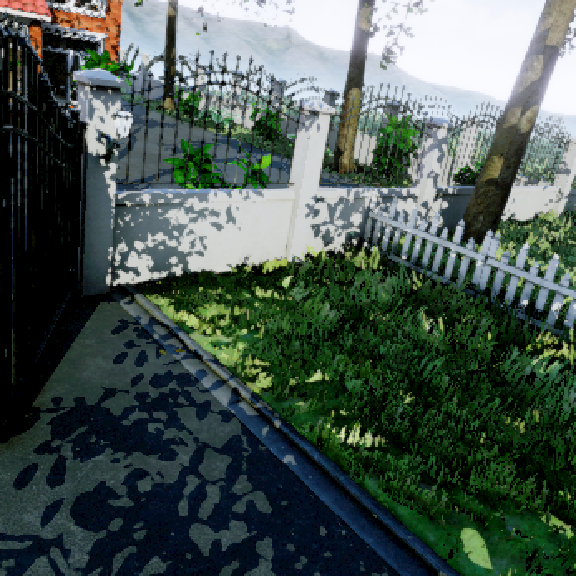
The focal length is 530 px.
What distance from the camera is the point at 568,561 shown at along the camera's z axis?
3.88 m

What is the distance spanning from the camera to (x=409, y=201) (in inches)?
405

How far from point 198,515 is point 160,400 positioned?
135 cm

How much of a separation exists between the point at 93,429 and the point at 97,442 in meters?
0.17

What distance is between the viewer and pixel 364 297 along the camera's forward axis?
23.9 feet

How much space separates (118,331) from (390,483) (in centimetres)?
333

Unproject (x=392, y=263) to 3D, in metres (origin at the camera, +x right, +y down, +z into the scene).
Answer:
(1.85, -0.46, 9.24)

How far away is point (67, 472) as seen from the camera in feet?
13.0

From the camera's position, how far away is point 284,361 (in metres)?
5.86

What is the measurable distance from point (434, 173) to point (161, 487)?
8.21 meters

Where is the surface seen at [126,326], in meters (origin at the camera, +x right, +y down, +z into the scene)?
(-1.80, 0.41, 6.08)

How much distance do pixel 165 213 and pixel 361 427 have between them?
3.76 metres

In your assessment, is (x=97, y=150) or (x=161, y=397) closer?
(x=161, y=397)

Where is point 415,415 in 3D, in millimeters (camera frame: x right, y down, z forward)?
(1214, 1187, 5038)

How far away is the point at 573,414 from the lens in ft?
17.9

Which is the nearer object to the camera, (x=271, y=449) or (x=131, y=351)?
(x=271, y=449)

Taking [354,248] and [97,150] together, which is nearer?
[97,150]

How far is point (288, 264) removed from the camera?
327 inches

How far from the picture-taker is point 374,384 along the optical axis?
18.1ft

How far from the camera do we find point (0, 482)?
3795 mm

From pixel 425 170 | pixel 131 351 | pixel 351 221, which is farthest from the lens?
pixel 425 170

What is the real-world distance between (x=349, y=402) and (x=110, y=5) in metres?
17.8

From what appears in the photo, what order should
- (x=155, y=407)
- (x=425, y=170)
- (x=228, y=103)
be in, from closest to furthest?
(x=155, y=407)
(x=425, y=170)
(x=228, y=103)
